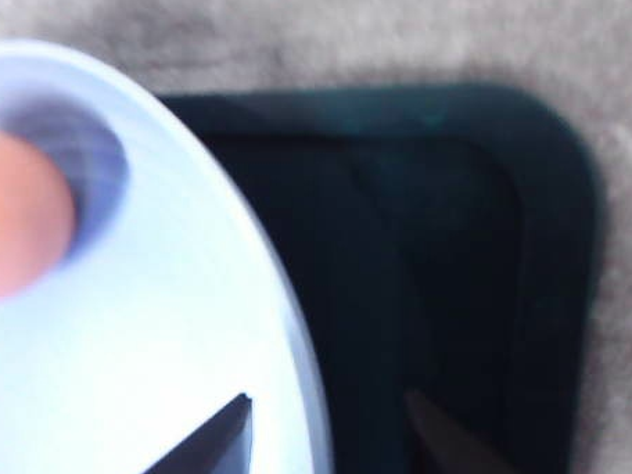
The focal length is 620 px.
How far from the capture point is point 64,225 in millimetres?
164

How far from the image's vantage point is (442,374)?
12.4 cm

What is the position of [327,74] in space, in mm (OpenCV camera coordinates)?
(3, -36, 139)

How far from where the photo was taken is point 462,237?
4.77 inches

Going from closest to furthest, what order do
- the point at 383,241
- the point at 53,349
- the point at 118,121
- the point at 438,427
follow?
the point at 438,427, the point at 383,241, the point at 118,121, the point at 53,349

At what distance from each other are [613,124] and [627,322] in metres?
0.035

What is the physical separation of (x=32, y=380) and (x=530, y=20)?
0.534 feet

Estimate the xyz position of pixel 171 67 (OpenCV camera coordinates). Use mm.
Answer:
(-37, -43, 163)

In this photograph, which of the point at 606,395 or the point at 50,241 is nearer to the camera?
the point at 606,395

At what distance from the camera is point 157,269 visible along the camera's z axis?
156 millimetres

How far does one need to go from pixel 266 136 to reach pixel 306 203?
1.8 cm

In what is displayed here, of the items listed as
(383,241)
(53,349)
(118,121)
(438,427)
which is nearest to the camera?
(438,427)

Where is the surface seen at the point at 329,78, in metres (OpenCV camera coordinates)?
(0.003, -0.035, 0.139)

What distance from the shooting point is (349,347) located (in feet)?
0.444

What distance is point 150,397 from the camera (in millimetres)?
160

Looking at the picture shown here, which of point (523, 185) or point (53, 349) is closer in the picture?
point (523, 185)

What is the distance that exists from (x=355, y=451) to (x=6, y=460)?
0.399 feet

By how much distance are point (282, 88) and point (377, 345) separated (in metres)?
0.062

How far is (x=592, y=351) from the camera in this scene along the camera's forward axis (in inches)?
4.46

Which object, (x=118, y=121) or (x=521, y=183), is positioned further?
(x=118, y=121)

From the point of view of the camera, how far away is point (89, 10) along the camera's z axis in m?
0.179

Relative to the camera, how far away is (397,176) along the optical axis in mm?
128

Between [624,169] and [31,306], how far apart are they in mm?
159
